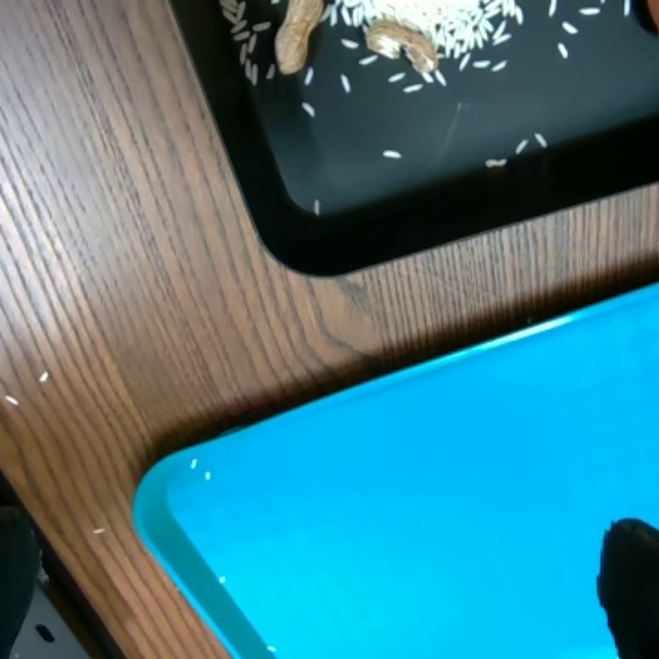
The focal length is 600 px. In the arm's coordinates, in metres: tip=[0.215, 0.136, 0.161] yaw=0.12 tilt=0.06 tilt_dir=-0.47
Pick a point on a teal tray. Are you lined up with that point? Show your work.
Teal tray: pixel (374, 529)
Spot straight below the gripper: (300, 226)
Error right in the image ≈ 0.041 m
Error up in the image ≈ -0.179 m
Image right, in the arm's axes = (cos(yaw), sin(yaw)) = (cos(0.12), sin(0.12)) = (0.993, 0.120)
Image up, in the arm's axes = (-sin(yaw), cos(yaw)) = (-0.120, 0.993)
Move = error right * image right + error up * image up = 0.041 * (0.993, 0.120) + (-0.179) * (-0.120, 0.993) = (0.062, -0.173) m
New position = tip + move = (0.215, 0.136) + (0.062, -0.173) = (0.277, -0.037) m
Length of the move = sqrt(0.062^2 + (-0.173)^2) = 0.184 m
Lined up (within 0.02 m)? 0.184 >= 0.02, so no
